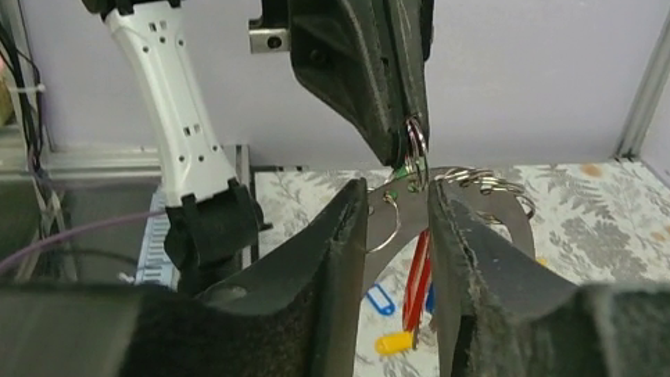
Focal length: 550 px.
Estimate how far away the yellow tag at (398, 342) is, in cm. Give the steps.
Actual size ≈ 4.3 cm
Edges: (375, 347), (413, 339)
Apparent size = √((413 − 375)² + (347 − 339)²) = 39 px
Depth = focal length × actual size ÷ apparent size = 550 × 4.3 ÷ 39 = 60.6 cm
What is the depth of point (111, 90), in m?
0.775
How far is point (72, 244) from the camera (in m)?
0.654
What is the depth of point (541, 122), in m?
1.002
